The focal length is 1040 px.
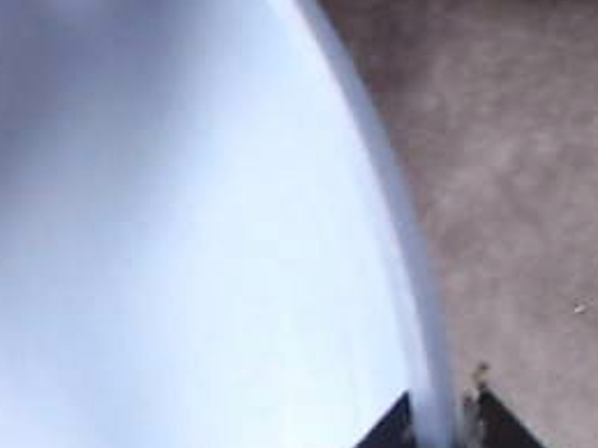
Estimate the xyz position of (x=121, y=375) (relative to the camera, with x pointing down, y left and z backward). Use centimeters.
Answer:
(2.6, 3.1, -18.8)

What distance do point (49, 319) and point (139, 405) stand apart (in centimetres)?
2.7

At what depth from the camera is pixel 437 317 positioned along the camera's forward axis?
0.11 m

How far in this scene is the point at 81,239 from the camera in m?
0.19

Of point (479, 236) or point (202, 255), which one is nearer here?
point (202, 255)

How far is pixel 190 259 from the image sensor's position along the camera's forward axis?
170 millimetres

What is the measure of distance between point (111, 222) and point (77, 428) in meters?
0.04

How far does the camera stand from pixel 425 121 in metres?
0.29

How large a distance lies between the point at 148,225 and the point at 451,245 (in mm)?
126

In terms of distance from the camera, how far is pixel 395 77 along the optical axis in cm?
29.4

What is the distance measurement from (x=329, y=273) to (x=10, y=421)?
0.302ft

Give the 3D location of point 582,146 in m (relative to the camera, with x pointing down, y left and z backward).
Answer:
(-0.020, -0.072, -0.259)

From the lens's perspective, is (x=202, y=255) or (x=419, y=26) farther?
(x=419, y=26)

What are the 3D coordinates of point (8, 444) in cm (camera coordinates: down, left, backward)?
(4.3, 5.5, -21.2)

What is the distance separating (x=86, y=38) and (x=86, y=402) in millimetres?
66

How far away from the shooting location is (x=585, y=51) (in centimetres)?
25.8

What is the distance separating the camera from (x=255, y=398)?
16.5cm

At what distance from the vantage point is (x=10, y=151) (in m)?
0.20

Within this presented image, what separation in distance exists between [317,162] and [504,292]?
0.14 m

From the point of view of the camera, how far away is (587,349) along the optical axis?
0.26 metres
